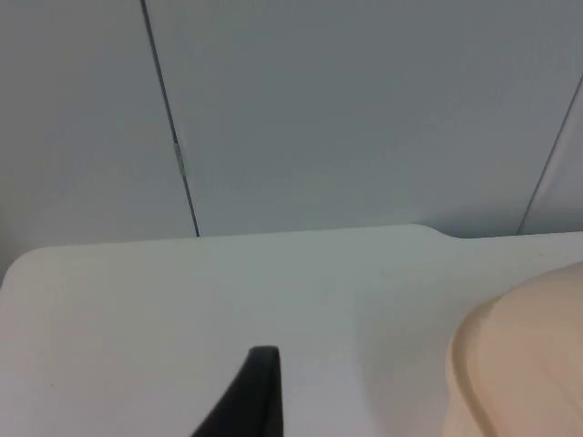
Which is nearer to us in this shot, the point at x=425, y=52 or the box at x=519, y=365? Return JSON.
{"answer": "box at x=519, y=365"}
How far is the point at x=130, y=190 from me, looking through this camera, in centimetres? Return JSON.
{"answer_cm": 60.3}
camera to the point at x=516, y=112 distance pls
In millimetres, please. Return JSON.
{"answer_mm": 569}
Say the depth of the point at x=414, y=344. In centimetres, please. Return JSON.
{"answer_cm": 57.0}
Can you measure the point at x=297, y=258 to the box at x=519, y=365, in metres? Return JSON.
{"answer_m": 0.338}
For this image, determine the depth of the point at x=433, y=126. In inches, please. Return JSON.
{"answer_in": 22.5}
